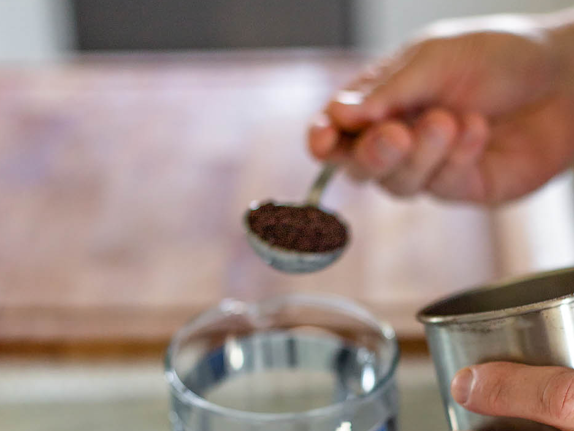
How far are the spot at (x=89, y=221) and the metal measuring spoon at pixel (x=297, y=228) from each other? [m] about 0.324 metres
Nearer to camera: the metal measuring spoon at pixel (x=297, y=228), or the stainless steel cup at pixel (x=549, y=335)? the stainless steel cup
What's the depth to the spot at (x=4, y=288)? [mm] about 944 millimetres
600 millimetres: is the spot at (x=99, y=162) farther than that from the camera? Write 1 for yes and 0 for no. 1
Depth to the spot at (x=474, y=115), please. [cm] about 87.6 centimetres
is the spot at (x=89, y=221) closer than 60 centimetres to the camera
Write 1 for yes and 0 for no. 0
